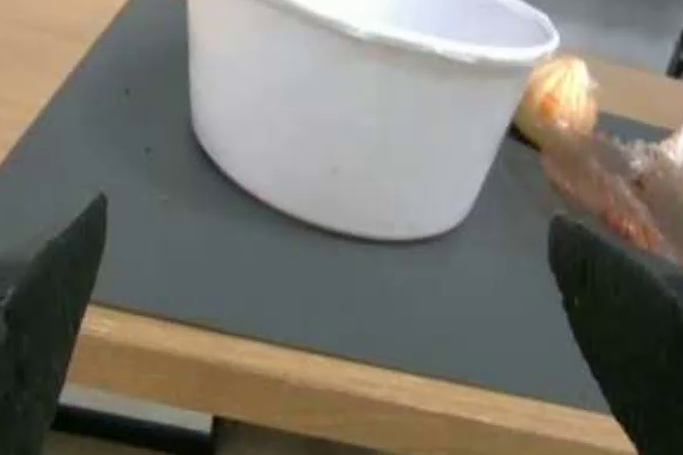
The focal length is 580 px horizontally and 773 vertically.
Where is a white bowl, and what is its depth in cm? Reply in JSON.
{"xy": [362, 69], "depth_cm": 27.6}
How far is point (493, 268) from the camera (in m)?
0.338
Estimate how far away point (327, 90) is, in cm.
28.5
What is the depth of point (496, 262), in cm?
34.3
